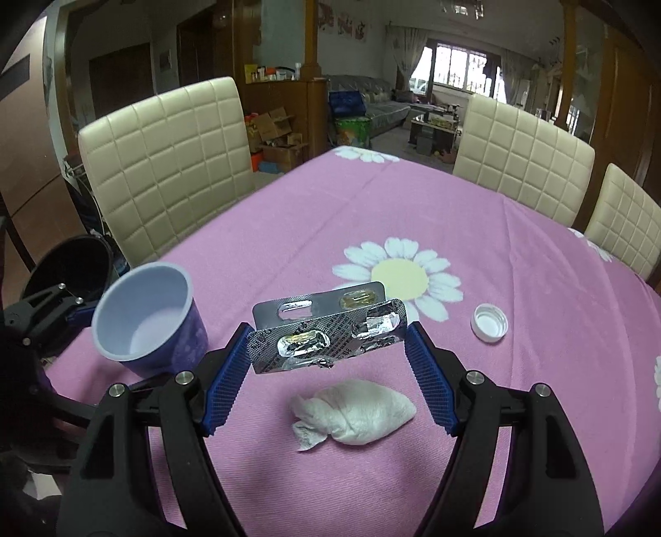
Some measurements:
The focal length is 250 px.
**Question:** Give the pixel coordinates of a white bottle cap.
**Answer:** (490, 322)

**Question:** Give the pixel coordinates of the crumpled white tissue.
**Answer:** (355, 413)

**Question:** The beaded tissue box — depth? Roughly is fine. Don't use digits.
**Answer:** no beaded tissue box in this image

